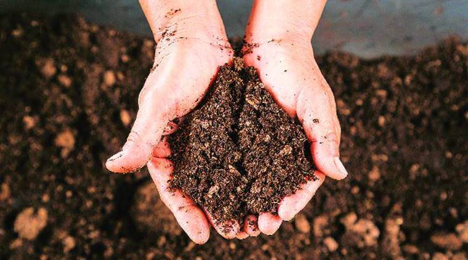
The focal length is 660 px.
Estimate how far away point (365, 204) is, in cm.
78.7
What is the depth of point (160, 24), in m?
0.678
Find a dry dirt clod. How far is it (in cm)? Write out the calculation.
Location: (30, 222)
Endpoints: (18, 234), (46, 209)
Span in pixels = √((46 - 18)² + (234 - 209)²) = 38 px
Real span ≈ 4.2 cm
Distance = focal length × real span / span in pixels = 660 × 4.2 / 38 = 72.9 cm
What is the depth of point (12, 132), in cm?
74.7
